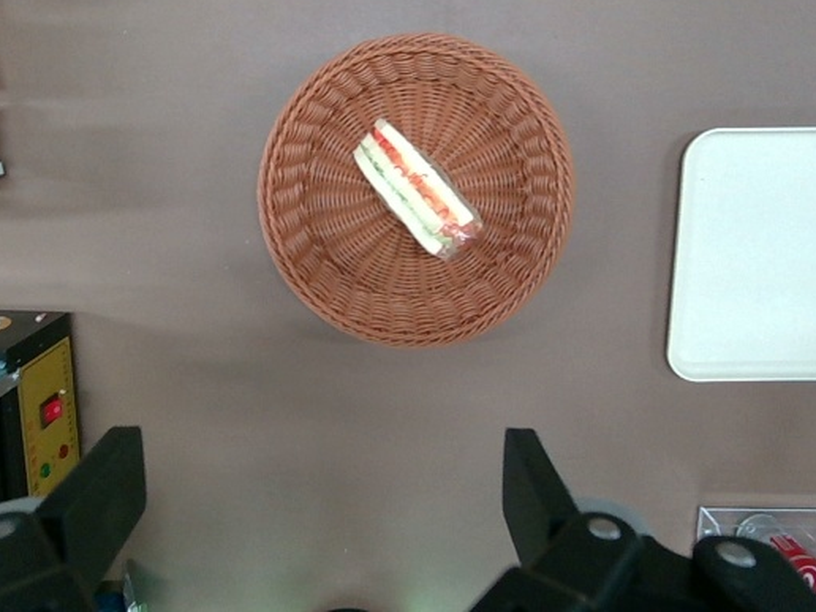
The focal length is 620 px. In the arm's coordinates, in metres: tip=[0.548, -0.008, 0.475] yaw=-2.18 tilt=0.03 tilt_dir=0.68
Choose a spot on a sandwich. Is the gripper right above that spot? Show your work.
Sandwich: at (413, 188)
Going straight down, the gripper lands at: (373, 220)
Error right in the picture ≈ 0.037 m
Error up in the picture ≈ 0.038 m
Picture right, in the arm's axes = (cos(yaw), sin(yaw)) = (cos(-2.18), sin(-2.18)) = (-0.572, -0.820)
Picture up, in the arm's axes = (-sin(yaw), cos(yaw)) = (0.820, -0.572)
Move = error right × picture right + error up × picture up = 0.037 × (-0.572, -0.820) + 0.038 × (0.820, -0.572) = (0.010, -0.052) m
New position = tip + move = (0.548, -0.008) + (0.010, -0.052) = (0.558, -0.060) m
Distance to move = √(0.010² + (-0.052)²) = 0.053 m
Lined up (within 0.02 m)? 0.053 ≥ 0.02, so no
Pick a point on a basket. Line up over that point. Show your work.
Basket: at (313, 272)
Going straight down, the gripper lands at: (373, 220)
Error right in the picture ≈ -0.059 m
Error up in the picture ≈ -0.048 m
Picture right, in the arm's axes = (cos(yaw), sin(yaw)) = (cos(-2.18), sin(-2.18)) = (-0.572, -0.820)
Picture up, in the arm's axes = (-sin(yaw), cos(yaw)) = (0.820, -0.572)
Move = error right × picture right + error up × picture up = -0.059 × (-0.572, -0.820) + (-0.048) × (0.820, -0.572) = (-0.006, 0.076) m
New position = tip + move = (0.548, -0.008) + (-0.006, 0.076) = (0.542, 0.068) m
Distance to move = √((-0.006)² + 0.076²) = 0.076 m
Already lined up (within 0.02 m)? 0.076 ≥ 0.02, so no
